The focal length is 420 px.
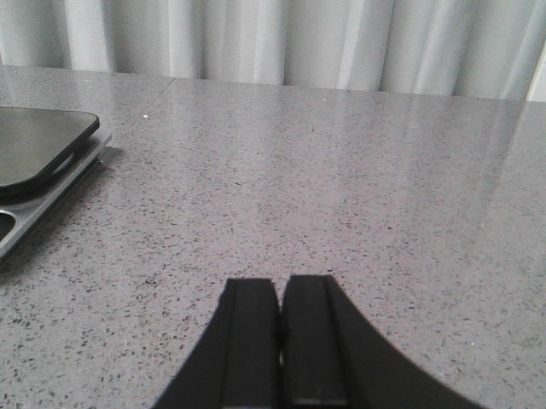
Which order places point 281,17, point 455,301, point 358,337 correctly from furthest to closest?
point 281,17, point 455,301, point 358,337

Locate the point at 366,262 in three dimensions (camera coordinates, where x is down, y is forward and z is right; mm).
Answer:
(43, 267, 61)

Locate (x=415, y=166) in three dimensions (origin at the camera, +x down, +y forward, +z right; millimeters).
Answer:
(-27, 411, 142)

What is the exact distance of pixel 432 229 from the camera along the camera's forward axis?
12.15 inches

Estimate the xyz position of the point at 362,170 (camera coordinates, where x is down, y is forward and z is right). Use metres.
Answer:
(-0.022, 0.394, 0.086)

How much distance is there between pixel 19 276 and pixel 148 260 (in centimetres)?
6.8

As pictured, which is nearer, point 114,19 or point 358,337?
point 358,337

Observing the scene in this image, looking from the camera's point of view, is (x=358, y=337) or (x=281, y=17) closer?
(x=358, y=337)

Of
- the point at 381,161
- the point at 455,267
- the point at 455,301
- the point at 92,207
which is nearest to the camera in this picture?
the point at 455,301

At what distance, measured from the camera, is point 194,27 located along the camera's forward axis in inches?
25.37

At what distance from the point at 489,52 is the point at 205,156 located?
1.700 feet

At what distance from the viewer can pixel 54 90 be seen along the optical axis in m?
0.55

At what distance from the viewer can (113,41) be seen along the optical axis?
648 mm

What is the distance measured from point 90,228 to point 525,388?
0.26 metres

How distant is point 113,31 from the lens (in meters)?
0.64

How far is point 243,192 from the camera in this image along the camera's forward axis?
13.35 inches

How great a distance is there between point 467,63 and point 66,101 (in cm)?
59.5

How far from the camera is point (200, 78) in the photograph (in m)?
0.68

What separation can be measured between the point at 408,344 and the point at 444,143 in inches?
12.74

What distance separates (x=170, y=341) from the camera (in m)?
0.20

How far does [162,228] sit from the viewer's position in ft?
0.94

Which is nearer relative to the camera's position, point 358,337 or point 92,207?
point 358,337

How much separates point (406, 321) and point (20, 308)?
19.9 centimetres
